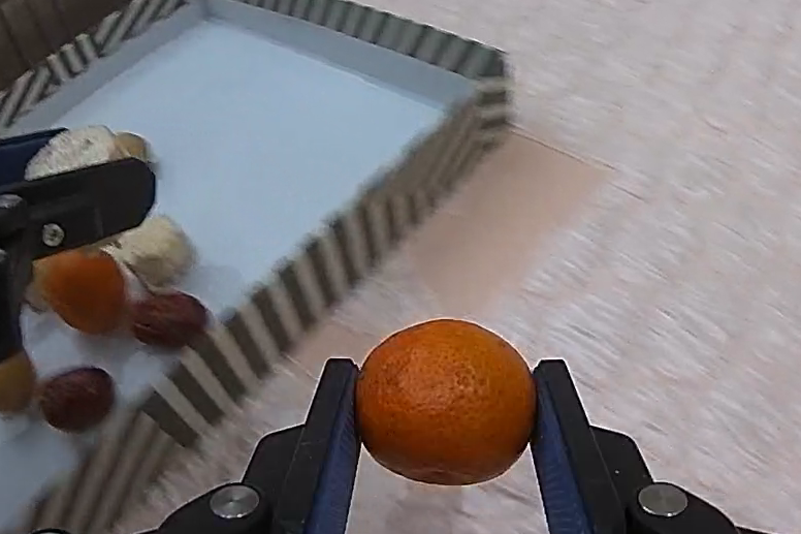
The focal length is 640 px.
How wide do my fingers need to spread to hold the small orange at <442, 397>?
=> 32mm
